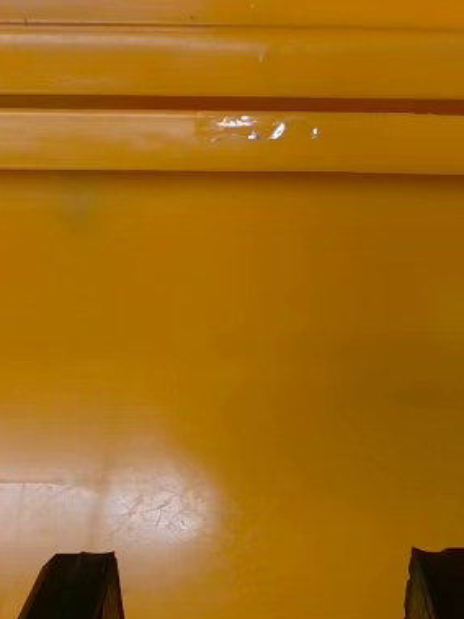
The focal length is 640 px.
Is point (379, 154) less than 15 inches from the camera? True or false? True.
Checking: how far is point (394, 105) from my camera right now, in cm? 15.5 centimeters.
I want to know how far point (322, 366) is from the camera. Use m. 0.251 meters.
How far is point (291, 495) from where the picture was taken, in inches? 10.7 inches.
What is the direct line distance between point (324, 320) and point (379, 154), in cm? 9.6 centimeters.
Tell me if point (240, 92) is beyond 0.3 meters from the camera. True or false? False.
